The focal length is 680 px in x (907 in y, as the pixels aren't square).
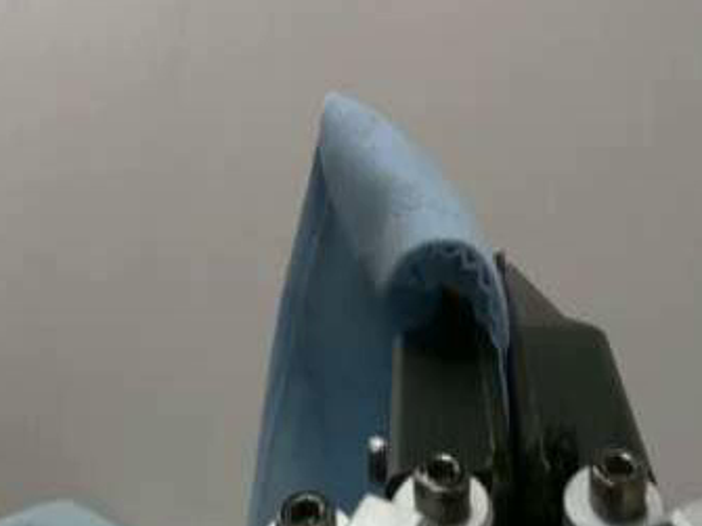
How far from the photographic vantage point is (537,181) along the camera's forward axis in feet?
2.458

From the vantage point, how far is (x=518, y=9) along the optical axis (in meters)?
0.803

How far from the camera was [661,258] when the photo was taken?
2.087ft

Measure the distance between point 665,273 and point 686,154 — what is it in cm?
9.0

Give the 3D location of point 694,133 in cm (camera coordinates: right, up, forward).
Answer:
(33.5, 9.5, 63.6)

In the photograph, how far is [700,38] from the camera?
0.649m

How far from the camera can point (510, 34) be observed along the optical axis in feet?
2.646

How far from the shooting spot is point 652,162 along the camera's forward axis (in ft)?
2.163

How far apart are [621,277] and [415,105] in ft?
1.113

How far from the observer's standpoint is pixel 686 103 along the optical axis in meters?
0.647

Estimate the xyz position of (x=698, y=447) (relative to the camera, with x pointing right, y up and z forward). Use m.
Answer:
(0.307, -0.121, 0.564)

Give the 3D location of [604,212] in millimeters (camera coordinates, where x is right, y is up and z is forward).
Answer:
(264, 39, 686)

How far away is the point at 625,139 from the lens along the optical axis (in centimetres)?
68.6

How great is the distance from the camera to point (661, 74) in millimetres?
672
